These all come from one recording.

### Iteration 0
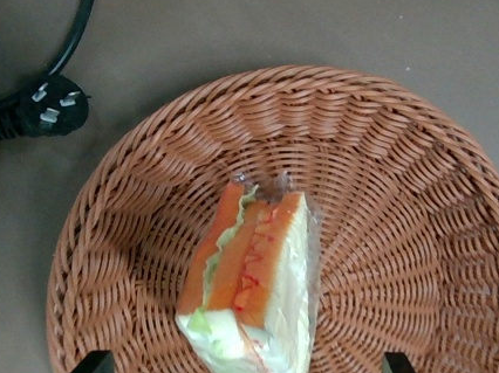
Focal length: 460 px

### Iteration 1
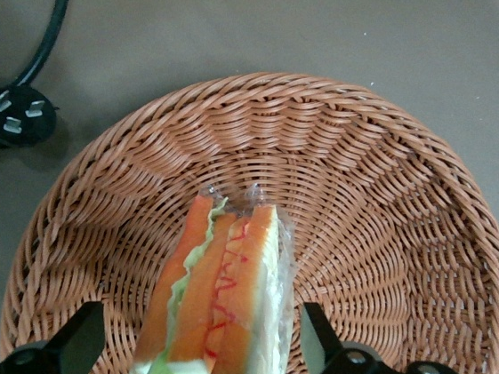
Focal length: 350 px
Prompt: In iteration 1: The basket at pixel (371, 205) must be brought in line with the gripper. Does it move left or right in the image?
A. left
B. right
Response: A

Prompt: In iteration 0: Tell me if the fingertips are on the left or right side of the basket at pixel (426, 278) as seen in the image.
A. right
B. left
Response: B

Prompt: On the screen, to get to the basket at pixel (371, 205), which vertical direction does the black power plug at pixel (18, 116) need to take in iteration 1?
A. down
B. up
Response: A

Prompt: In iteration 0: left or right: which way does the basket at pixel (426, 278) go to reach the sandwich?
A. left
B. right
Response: A

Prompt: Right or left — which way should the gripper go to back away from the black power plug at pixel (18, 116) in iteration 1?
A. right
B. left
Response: A

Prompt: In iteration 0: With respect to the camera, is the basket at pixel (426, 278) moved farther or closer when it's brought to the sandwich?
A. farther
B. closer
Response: B

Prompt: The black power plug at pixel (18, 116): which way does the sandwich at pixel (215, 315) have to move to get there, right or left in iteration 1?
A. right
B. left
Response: B

